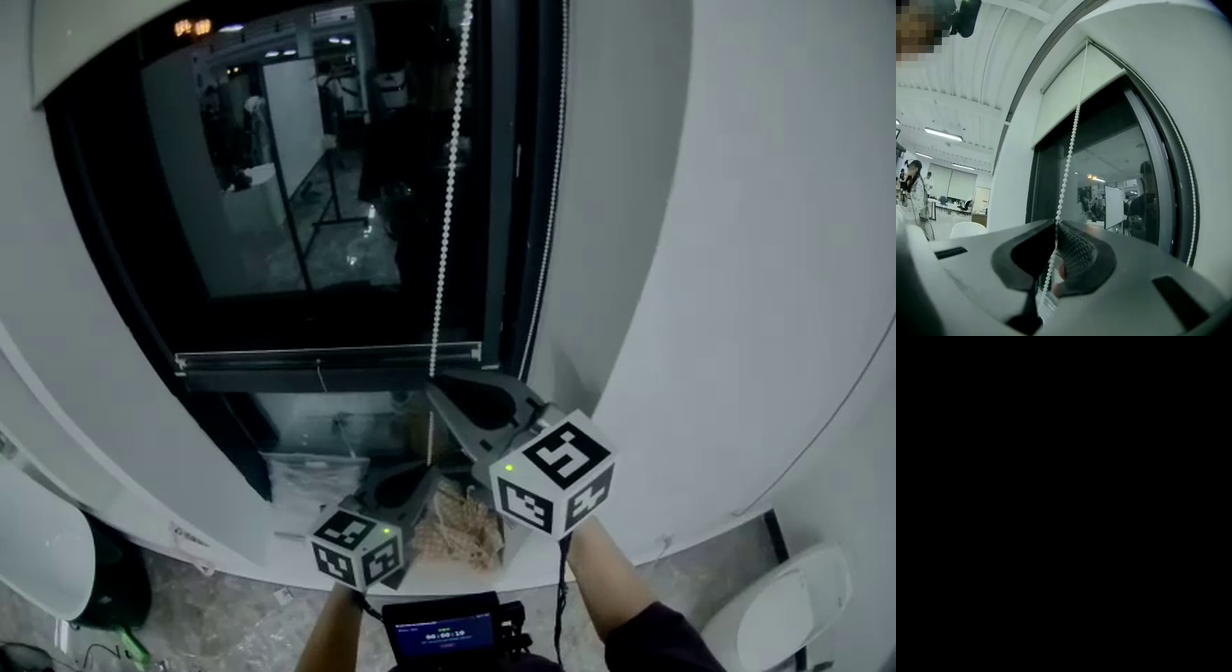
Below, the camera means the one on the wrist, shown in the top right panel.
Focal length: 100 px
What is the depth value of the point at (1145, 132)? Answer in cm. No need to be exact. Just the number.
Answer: 24
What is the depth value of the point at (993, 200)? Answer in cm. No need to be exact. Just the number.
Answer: 53
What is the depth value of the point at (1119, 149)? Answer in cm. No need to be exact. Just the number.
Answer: 32
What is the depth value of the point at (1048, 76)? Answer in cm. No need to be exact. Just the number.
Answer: 91
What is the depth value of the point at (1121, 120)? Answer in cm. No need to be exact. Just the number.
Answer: 32
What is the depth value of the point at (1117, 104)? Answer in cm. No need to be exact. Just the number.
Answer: 34
